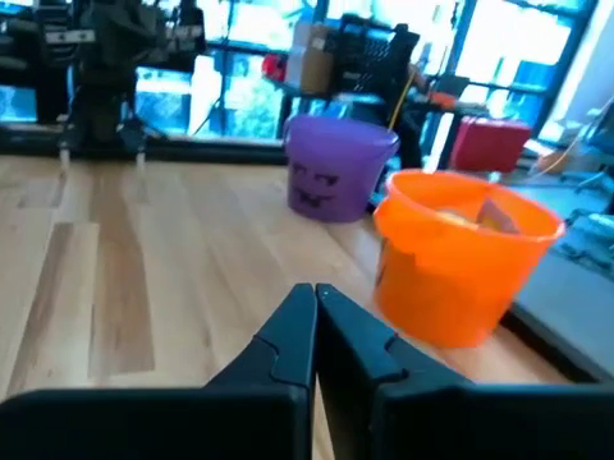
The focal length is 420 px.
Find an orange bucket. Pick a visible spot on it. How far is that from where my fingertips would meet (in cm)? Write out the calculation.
Where the fingertips would meet: at (320, 300), depth ≈ 10.9 cm
Orange bucket: at (457, 267), depth ≈ 31.2 cm
Ahead = object depth - fingertip depth = 31.2 - 10.9 = 20.3 cm
Right of the fingertips ≈ 12.3 cm
Down from the fingertips ≈ 1.0 cm
Total distance = √(ahead² + right² + down²) = √(20.3² + 12.3² + 1.0²) = 23.8 cm
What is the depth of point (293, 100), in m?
2.74
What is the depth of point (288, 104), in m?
2.75
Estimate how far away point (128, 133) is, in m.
0.65
